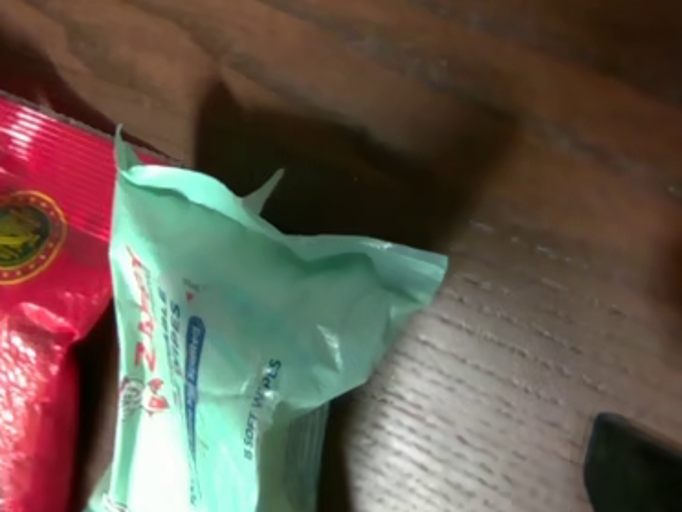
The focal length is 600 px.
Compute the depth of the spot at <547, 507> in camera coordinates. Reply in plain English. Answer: Relative to the camera, the spot at <547, 507> sits at a depth of 9.0cm.
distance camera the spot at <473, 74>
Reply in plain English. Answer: The depth of the spot at <473, 74> is 12.8cm.
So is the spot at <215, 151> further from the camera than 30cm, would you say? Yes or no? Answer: No
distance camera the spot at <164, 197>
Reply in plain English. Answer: The depth of the spot at <164, 197> is 11.5cm.
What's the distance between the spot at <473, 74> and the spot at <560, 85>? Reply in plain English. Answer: The segment joining the spot at <473, 74> and the spot at <560, 85> has a length of 1.7cm.
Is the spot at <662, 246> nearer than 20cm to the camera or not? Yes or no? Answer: Yes
